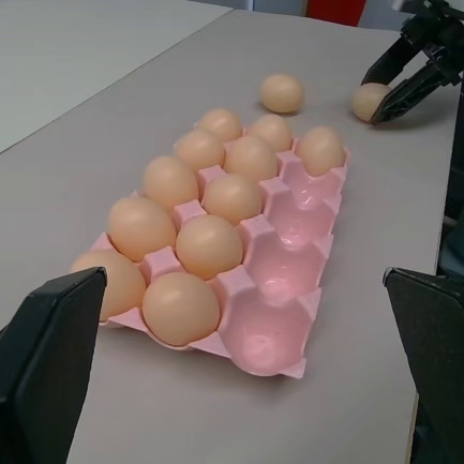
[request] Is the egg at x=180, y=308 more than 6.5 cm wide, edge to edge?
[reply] no
